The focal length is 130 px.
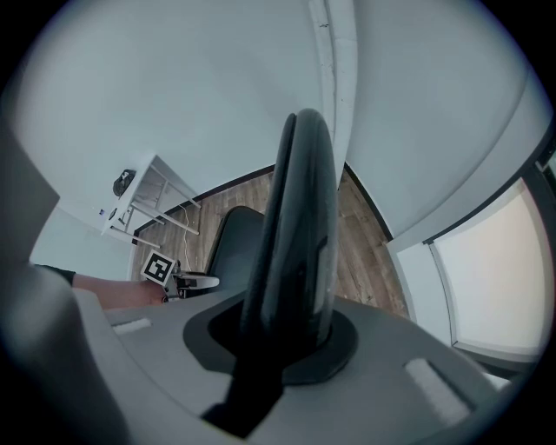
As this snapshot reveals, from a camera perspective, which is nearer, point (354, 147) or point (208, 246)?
point (354, 147)

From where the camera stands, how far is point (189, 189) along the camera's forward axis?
1389 millimetres

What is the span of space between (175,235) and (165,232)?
300 millimetres

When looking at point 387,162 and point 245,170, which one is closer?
point 387,162

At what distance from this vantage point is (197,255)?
1.241 metres

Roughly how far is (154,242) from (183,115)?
5.962ft

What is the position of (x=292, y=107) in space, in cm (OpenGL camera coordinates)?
(14.6, 92.1, -85.5)

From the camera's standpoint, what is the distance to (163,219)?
1.687m

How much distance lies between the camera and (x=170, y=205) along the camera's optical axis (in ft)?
5.019

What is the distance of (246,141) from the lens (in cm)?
106.0

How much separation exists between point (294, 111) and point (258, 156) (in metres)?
0.535

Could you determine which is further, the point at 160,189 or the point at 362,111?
the point at 160,189

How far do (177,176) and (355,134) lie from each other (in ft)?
5.611

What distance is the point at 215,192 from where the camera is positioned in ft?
4.974

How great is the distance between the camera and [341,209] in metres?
1.027

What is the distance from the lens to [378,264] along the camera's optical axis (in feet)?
2.565

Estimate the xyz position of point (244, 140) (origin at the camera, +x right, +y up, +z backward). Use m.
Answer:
(-0.266, 0.728, -1.050)
